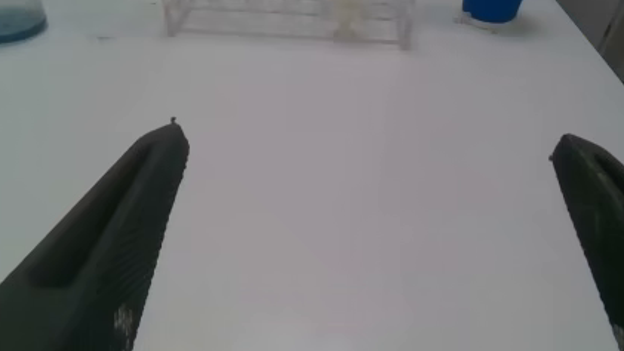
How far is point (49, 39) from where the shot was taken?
1.531ft

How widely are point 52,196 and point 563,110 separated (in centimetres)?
39.4

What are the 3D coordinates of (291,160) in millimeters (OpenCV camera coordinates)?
(-14, -11, 342)

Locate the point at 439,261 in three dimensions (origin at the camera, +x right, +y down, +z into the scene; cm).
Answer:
(7.4, 5.0, 27.8)

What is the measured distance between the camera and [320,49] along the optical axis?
18.26 inches

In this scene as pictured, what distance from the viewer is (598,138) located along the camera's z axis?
0.369m

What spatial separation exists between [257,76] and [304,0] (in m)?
0.110

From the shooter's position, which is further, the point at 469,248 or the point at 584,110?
the point at 584,110

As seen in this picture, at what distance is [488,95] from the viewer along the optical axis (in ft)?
1.348

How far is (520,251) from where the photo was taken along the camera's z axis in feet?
0.931

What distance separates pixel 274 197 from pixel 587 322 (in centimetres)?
19.3

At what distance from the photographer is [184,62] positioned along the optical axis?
439 millimetres

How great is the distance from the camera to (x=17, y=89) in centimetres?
40.4

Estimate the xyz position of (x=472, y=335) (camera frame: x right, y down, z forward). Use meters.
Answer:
(0.082, 0.082, 0.243)

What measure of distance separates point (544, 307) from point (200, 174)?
226 millimetres

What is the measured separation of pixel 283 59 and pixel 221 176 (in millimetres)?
163

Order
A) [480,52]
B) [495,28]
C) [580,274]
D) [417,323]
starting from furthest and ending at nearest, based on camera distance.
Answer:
[495,28] → [480,52] → [580,274] → [417,323]

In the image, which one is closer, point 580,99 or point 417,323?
point 417,323

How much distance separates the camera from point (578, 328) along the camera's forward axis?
0.247 meters

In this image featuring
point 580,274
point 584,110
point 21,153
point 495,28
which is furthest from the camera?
point 495,28

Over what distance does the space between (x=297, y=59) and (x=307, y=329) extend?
273 mm

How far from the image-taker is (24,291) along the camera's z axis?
72mm
